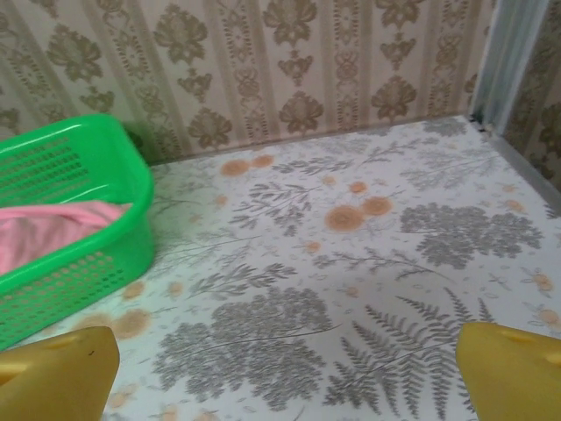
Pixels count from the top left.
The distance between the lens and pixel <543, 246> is 321 mm.
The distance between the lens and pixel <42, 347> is 77 mm.
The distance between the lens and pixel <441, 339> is 272 mm.
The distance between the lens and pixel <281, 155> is 488 mm.
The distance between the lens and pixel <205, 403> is 262 mm.
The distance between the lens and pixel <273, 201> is 420 mm.
